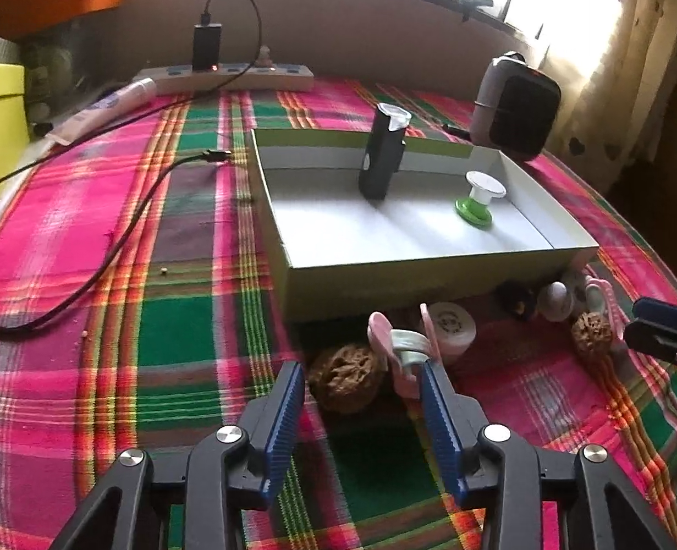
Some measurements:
Operator: Compute the depth of the spot at (x=301, y=330) in camera coordinates. Answer in m.
Robot: Approximately 0.157m
Operator: Please tell me the depth of the spot at (x=88, y=251) as seen from the camera. Answer in m.
Robot: Approximately 0.162m
Operator: Let me know the depth of the spot at (x=379, y=29). Answer in m.
Robot: Approximately 0.526m
Operator: Can you estimate how far the spot at (x=88, y=251) is from the spot at (x=379, y=29), in m?
Robot: Approximately 0.624m
Operator: At what distance from the camera does the spot at (x=249, y=140) appear, in m?
Robot: Approximately 0.222m
